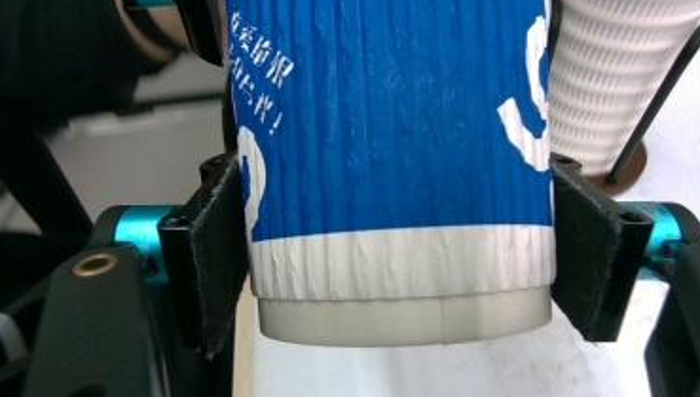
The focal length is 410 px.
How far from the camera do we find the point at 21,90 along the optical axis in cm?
30.7

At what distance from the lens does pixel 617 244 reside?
7.4cm

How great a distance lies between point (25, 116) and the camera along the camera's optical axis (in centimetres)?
34.5

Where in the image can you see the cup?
(387, 114)

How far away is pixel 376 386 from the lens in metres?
0.234

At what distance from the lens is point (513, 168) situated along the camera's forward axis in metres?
0.074

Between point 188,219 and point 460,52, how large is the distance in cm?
5.6

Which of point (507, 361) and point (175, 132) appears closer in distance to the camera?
point (507, 361)

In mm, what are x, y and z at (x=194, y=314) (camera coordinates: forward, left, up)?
(77, 29, -22)

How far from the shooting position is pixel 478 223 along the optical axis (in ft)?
0.239

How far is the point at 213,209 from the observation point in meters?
0.081

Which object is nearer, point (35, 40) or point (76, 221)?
point (35, 40)

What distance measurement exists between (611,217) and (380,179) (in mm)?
44

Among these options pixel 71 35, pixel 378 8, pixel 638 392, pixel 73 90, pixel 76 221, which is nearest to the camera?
pixel 378 8

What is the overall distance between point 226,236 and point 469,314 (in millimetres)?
51

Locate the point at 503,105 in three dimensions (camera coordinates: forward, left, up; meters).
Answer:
(0.073, -0.027, 0.016)

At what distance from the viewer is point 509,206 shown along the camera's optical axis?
0.074 m

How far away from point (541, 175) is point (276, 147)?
0.050 metres
